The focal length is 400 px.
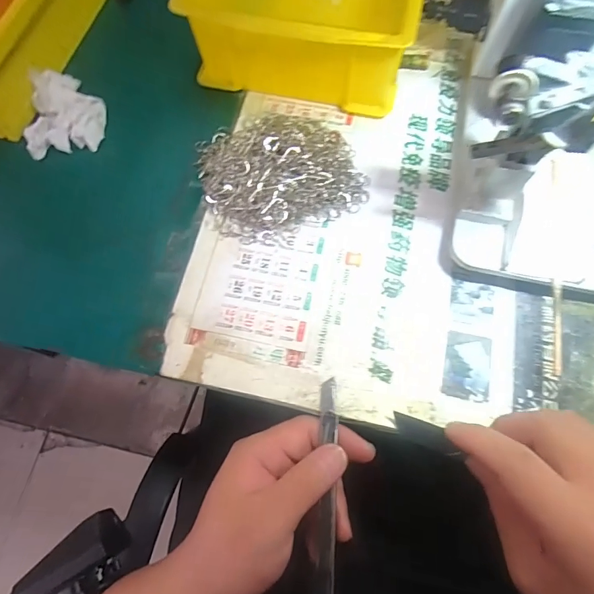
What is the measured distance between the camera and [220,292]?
0.291m

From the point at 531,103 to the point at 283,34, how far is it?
0.612ft

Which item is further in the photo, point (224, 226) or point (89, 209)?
point (89, 209)

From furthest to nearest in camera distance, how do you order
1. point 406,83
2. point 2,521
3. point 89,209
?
1. point 2,521
2. point 89,209
3. point 406,83

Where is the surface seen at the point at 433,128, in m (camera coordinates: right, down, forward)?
(0.116, -0.143, 0.340)

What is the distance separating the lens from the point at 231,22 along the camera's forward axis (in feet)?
0.976

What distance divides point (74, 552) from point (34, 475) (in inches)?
33.23

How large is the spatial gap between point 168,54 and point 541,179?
39.9 centimetres

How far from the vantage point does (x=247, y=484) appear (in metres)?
0.234

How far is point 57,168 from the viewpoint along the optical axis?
1.253 ft

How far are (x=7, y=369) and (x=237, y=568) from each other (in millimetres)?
1026

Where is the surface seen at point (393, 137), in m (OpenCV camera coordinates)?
(0.081, -0.134, 0.338)

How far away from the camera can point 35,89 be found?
0.335 metres

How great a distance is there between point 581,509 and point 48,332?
1.574 feet

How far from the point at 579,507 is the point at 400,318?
14.0 centimetres

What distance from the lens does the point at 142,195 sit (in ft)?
1.459

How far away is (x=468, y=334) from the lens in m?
0.278

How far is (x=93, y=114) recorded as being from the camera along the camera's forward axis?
33.3 centimetres

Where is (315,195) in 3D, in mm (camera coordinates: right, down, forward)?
(14, -77, 305)

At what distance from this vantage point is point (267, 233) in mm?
307

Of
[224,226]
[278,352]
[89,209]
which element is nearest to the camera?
[278,352]

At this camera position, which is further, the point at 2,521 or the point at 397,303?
the point at 2,521
